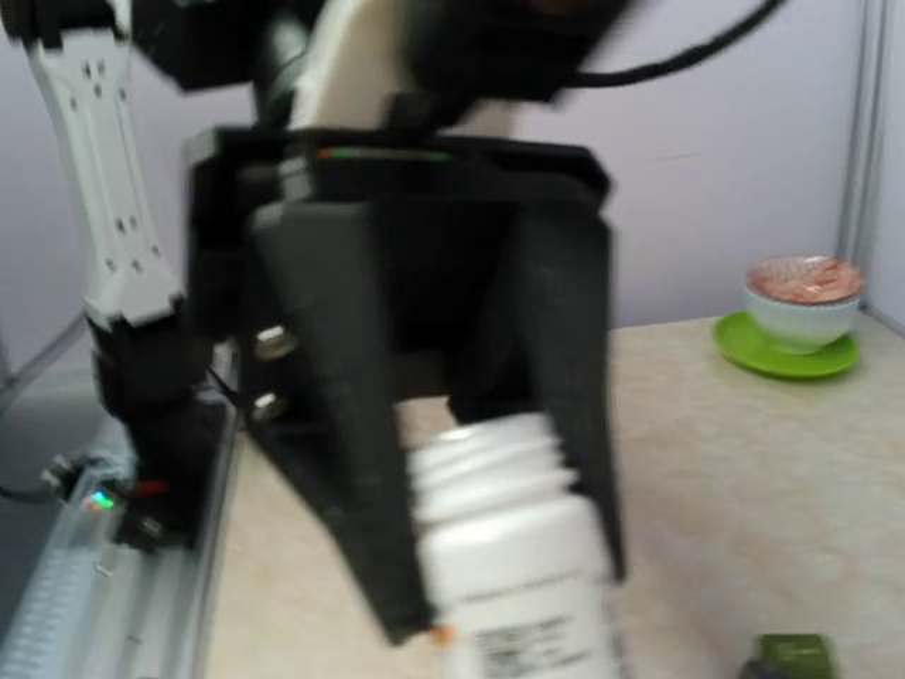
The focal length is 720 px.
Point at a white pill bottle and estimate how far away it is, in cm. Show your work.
Pixel: (514, 558)
Edge pixels: (422, 568), (602, 542)
Size in the image = sqrt((602 - 422)^2 + (568 - 542)^2) = 182 px
Physical size ≈ 3.0 cm
Distance from the camera = focal length * physical size / size in the image = 720 * 3.0 / 182 = 11.9 cm
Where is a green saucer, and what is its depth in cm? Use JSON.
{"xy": [740, 338], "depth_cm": 72.5}
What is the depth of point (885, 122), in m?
0.749
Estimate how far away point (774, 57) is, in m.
0.734
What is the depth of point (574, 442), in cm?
13.3
